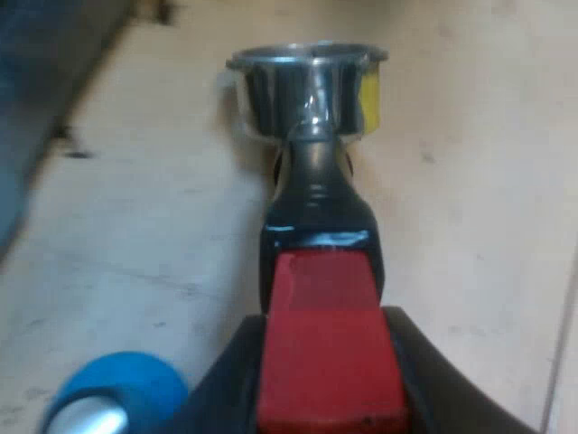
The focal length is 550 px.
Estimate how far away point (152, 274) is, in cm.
22.1
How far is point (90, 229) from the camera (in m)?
0.224
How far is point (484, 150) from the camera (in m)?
0.260
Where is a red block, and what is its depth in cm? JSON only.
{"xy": [331, 377], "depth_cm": 8.7}
